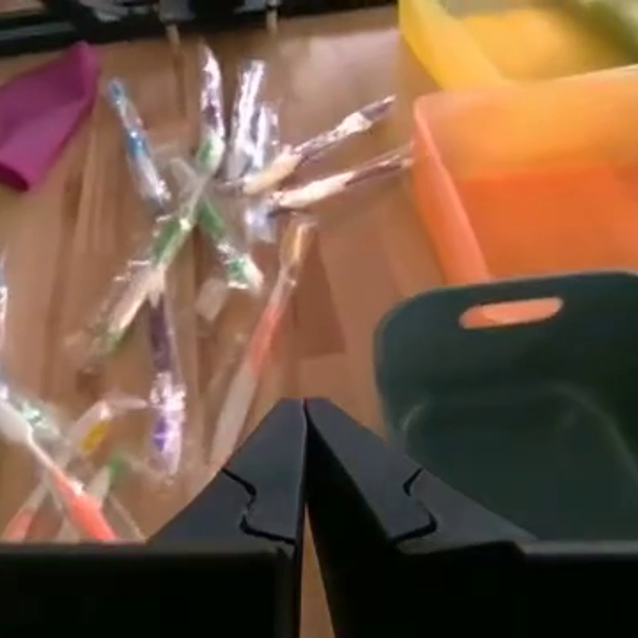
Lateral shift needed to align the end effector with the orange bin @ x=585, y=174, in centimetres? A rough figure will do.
right by 23 centimeters
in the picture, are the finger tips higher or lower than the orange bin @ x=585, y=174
lower
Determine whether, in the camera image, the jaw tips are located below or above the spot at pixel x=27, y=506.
above
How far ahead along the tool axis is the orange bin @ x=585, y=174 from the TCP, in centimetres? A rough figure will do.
33 centimeters
